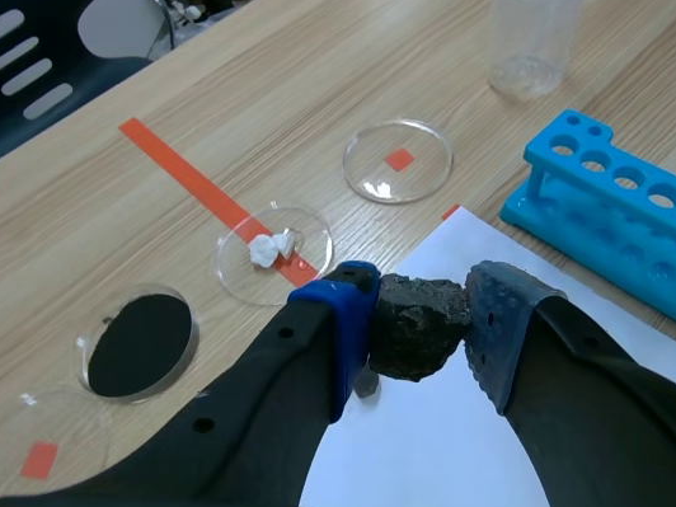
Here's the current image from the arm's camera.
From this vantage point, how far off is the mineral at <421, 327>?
11.5 cm.
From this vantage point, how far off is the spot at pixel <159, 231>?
42.3 cm.
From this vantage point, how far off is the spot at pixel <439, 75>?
47.9 cm.
